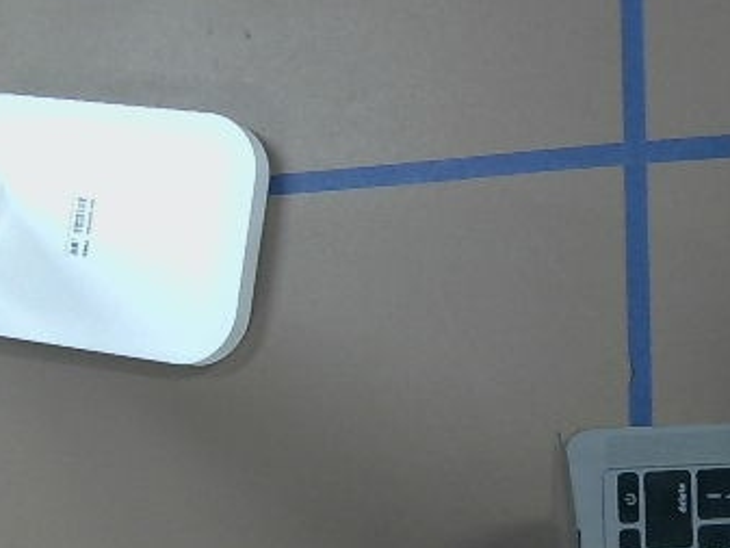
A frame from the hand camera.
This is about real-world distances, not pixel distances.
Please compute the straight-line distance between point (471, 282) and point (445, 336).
27 millimeters or so.
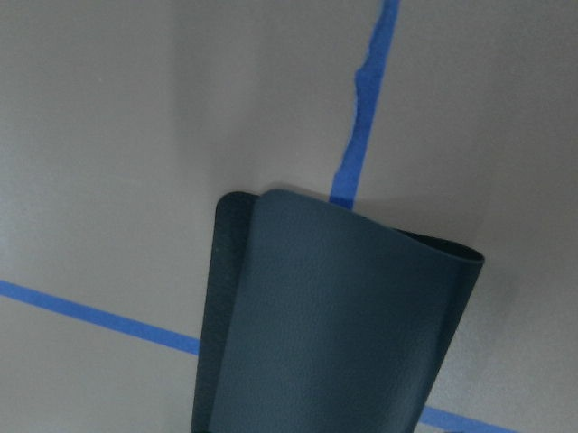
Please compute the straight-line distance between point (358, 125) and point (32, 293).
197 millimeters or so.
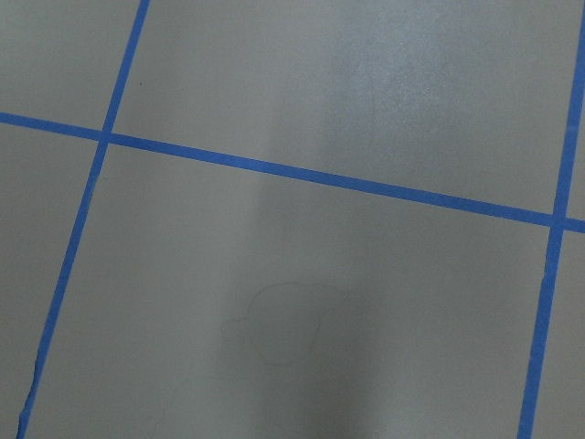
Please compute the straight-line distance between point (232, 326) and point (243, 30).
270 millimeters or so.
